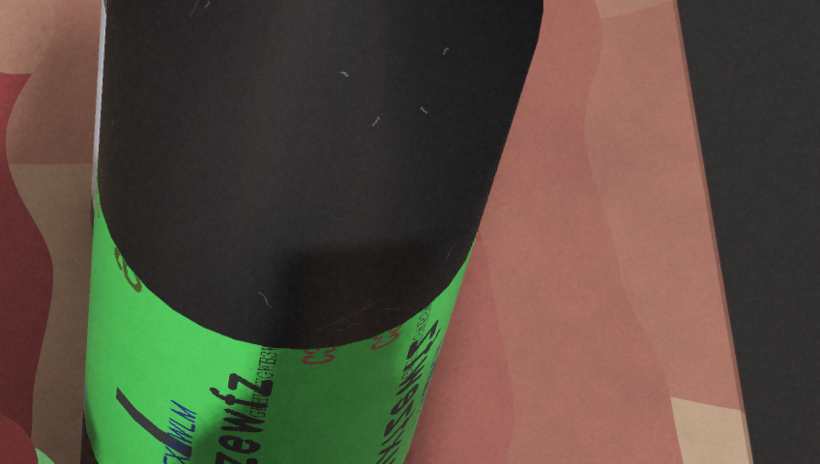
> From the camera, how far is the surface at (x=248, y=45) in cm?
47.6
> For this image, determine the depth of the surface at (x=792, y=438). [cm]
143.6
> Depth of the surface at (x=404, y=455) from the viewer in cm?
65.9
